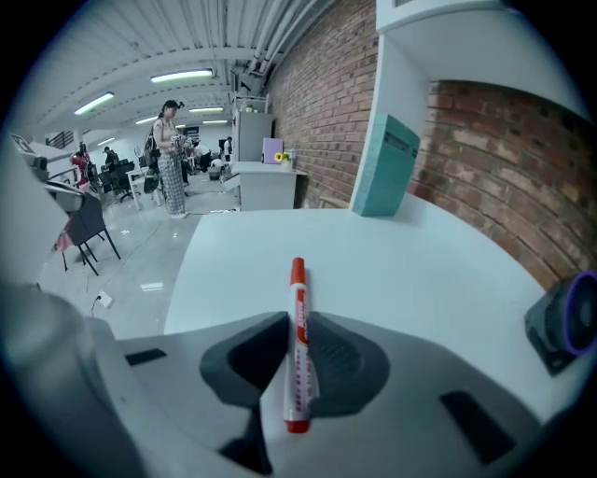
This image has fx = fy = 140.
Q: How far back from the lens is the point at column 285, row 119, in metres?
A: It's 1.424m away.
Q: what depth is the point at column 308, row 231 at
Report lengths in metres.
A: Close to 0.242m.
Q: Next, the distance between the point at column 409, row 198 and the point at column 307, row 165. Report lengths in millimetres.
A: Best guess: 969mm.
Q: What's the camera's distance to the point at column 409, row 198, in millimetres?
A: The camera is 394mm from the point at column 409, row 198.
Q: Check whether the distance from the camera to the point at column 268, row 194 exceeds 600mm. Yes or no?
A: yes
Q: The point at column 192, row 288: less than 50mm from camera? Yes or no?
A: no
